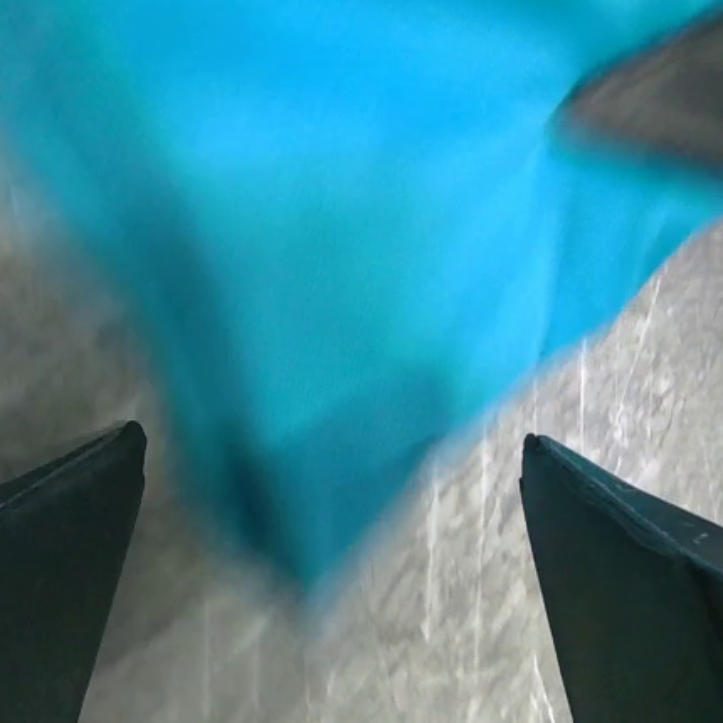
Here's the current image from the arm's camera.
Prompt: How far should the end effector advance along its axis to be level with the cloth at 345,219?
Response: 7.7cm

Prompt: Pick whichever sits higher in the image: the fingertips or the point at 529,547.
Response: the fingertips

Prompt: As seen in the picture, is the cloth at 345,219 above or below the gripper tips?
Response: above

